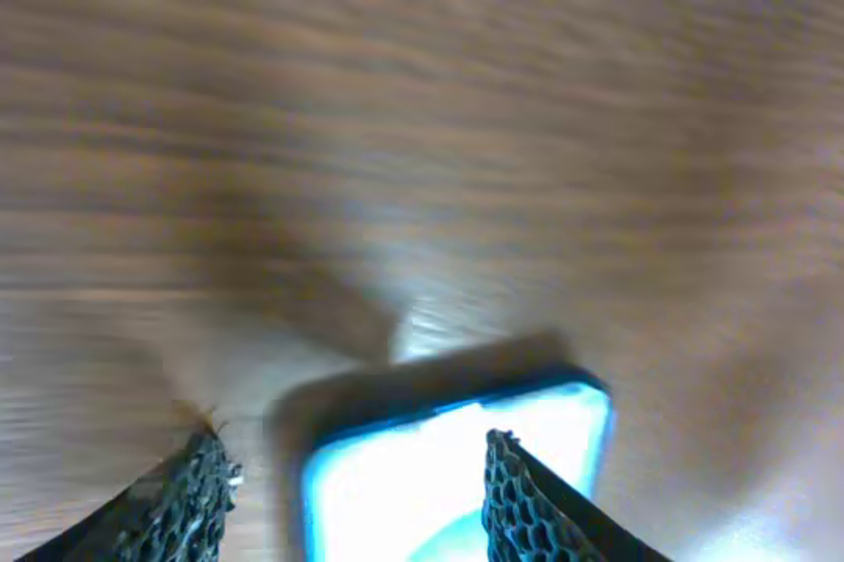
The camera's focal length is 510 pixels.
Before grasping the phone, what lateral and vertical alignment move is needed, in cm? A rough figure will do.
right by 1 cm, then down by 1 cm
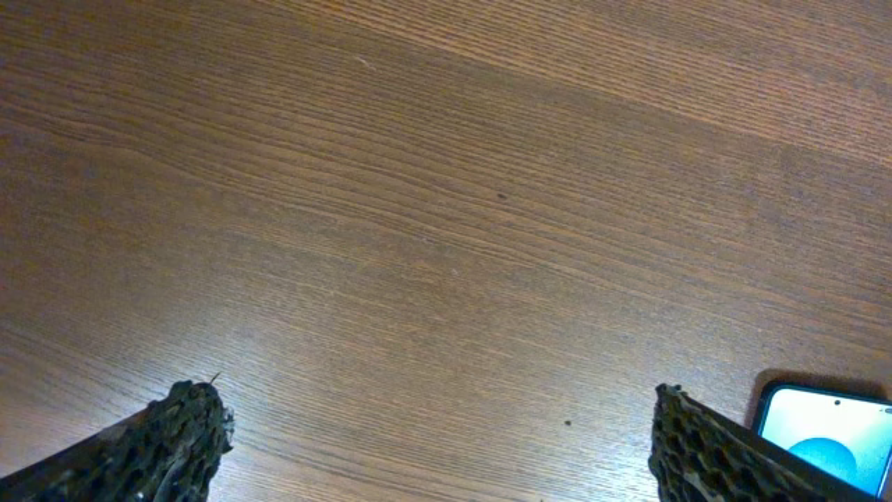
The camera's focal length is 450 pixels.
Before grasping the phone, what lateral and vertical alignment move is needed?
1) right by 23 cm, then down by 14 cm 2) left by 23 cm, then down by 14 cm 3) left by 23 cm, then up by 14 cm 4) right by 23 cm, then up by 14 cm
1
